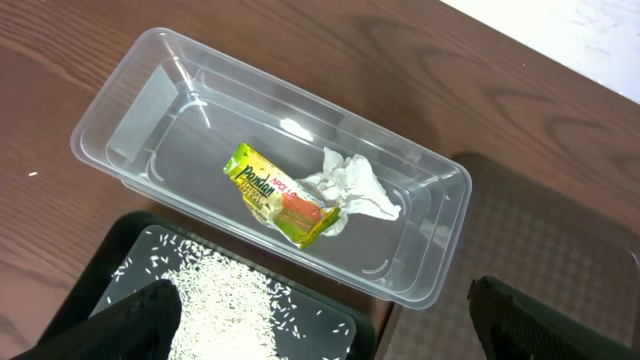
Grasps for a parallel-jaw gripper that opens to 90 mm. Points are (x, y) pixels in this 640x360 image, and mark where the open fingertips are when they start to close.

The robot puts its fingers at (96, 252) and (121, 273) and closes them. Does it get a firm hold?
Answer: Yes

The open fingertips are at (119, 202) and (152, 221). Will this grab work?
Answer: No

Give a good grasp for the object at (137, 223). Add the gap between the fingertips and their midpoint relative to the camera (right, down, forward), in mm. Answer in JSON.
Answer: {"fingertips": [[93, 246], [124, 279]], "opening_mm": 47, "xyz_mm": [-212, 82, 319]}

